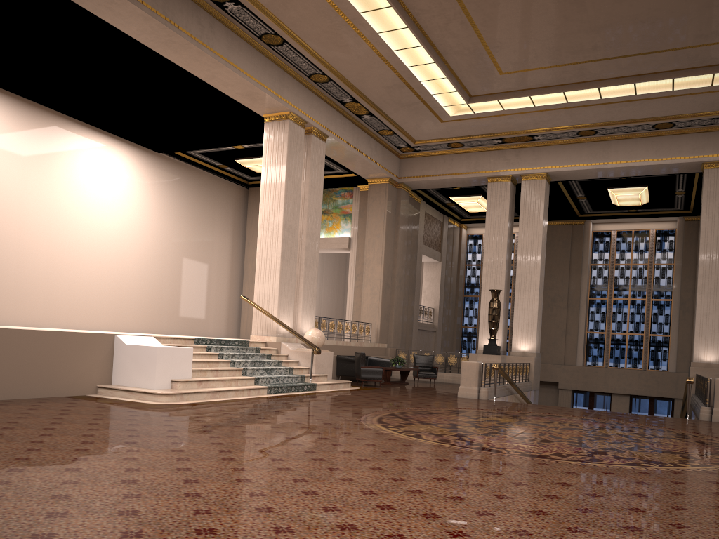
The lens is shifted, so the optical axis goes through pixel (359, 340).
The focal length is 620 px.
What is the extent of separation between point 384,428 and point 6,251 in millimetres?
11169

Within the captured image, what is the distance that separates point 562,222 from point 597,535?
73.7 feet

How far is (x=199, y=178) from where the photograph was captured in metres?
20.0

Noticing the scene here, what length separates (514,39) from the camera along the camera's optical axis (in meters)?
12.6

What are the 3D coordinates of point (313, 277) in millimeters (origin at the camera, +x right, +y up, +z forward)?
(-1174, 1607, 15797)

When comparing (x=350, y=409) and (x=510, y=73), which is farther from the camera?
(x=510, y=73)

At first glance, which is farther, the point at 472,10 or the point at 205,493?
the point at 472,10

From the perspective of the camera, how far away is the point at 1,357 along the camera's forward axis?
8310 millimetres

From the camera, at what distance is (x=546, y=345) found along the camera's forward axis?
80.2 feet

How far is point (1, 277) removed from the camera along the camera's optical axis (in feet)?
46.9

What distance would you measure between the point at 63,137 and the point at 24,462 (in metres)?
13.4

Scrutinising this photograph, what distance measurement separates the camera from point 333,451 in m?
5.93

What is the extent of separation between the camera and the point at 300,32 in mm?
12619

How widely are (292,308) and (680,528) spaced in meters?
11.8

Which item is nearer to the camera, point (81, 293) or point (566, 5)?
point (566, 5)

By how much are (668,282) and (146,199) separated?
18623mm

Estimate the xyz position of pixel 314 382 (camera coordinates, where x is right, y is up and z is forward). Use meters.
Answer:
(-0.98, -0.91, 13.54)

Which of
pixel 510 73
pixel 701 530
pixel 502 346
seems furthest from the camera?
pixel 502 346

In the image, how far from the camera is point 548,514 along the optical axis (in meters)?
4.06

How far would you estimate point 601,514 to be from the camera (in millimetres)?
4160

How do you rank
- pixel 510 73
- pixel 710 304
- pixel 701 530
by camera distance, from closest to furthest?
pixel 701 530
pixel 510 73
pixel 710 304

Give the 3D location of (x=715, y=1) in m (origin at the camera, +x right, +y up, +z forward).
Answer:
(6.26, 5.97, 10.88)

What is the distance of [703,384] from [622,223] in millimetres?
12830
